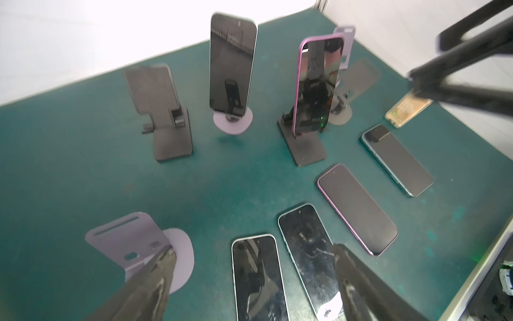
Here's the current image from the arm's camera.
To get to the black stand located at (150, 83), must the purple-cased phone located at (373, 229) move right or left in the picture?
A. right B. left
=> B. left
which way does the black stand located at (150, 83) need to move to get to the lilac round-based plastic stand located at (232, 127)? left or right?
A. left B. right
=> B. right
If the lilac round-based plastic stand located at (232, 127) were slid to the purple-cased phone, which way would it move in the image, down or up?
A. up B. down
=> B. down
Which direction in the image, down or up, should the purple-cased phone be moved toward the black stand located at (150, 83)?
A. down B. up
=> B. up
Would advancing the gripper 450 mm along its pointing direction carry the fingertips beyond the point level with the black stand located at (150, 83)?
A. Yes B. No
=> A. Yes
